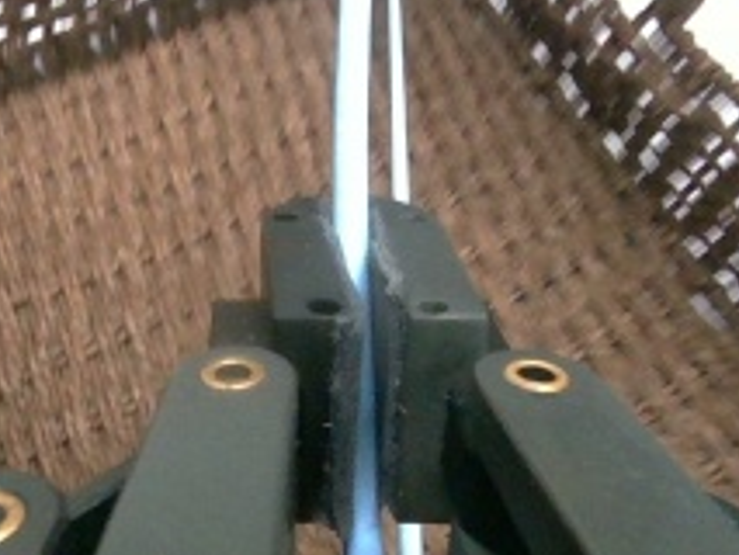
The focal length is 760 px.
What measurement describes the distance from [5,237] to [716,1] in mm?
239

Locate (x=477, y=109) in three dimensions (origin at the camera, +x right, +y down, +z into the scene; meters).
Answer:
(0.040, -0.065, 0.303)

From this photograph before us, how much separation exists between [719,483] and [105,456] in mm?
188

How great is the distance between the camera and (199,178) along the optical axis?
275 millimetres

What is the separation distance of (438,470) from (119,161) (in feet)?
0.728

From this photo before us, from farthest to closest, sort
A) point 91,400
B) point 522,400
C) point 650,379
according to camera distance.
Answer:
1. point 650,379
2. point 91,400
3. point 522,400

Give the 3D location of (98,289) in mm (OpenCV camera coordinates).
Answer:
(-92, 4, 248)

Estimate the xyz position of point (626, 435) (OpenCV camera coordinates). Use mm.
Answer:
(24, 15, 72)

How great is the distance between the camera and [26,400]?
0.226 m

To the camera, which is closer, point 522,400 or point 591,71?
point 522,400

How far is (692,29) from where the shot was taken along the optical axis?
0.249 meters

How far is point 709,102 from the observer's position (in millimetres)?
248

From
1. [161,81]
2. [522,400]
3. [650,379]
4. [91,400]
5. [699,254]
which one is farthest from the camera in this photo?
[161,81]

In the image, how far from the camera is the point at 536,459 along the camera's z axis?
0.221 feet

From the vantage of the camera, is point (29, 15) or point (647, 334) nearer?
point (647, 334)

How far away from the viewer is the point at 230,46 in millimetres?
309

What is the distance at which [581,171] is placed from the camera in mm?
293

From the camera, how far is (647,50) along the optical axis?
0.261 m

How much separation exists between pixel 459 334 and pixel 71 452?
0.569 feet

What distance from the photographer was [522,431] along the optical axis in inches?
2.81

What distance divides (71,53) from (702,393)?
0.264 m

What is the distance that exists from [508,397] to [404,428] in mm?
16

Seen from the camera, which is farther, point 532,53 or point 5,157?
point 532,53
